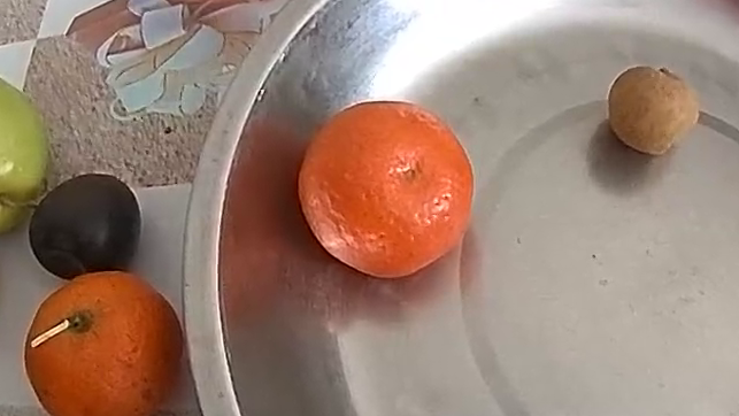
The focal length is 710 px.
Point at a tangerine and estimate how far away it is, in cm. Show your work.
Location: (387, 180)
Edges: (347, 108), (426, 266)
Size in pixels = √((426 - 347)² + (266 - 108)²) = 177 px
Physical size ≈ 3.9 cm
Depth = focal length · physical size / size in pixels = 710 · 3.9 / 177 = 15.6 cm
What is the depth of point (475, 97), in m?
0.190
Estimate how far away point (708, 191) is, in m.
0.176
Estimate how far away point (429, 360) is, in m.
0.164
